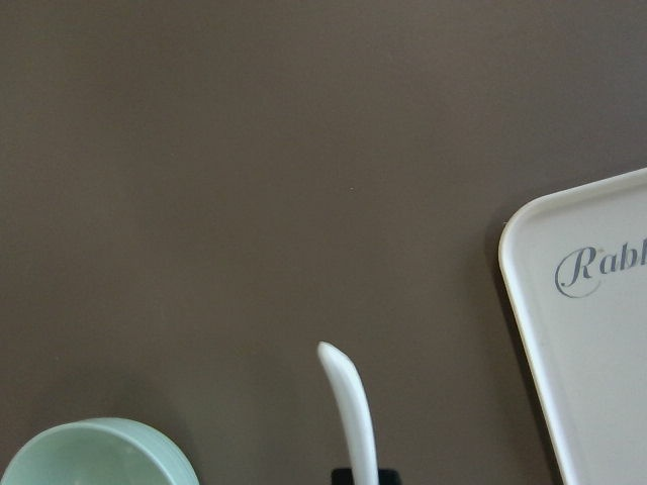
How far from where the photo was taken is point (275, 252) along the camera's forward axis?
313 millimetres

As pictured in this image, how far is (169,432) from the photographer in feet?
1.072

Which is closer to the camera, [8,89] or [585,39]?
[585,39]

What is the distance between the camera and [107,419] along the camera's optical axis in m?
0.298

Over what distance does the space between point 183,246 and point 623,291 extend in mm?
278

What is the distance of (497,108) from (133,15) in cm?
26.1

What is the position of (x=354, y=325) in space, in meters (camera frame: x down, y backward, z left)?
(0.055, -0.302, -0.019)

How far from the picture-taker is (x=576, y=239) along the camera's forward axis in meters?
0.275

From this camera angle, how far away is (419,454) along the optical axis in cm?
29.3

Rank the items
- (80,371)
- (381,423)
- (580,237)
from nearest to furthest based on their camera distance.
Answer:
(580,237) → (381,423) → (80,371)

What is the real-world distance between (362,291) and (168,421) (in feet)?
0.542

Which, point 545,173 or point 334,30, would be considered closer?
point 545,173

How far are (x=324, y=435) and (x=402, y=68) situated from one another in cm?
24.3

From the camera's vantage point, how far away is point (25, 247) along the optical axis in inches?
13.83

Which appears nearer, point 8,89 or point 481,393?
point 481,393

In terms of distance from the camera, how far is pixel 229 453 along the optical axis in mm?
318

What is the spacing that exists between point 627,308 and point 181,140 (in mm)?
302

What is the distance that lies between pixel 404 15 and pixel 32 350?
0.355 m

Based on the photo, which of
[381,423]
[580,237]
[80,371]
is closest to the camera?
[580,237]

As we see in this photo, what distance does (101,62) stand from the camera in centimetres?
34.1

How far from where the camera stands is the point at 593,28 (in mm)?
277

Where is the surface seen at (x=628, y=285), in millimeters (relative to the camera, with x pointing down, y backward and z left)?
(26, -269, -175)

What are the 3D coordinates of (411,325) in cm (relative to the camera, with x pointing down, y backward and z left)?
(5.4, -29.5, -5.5)
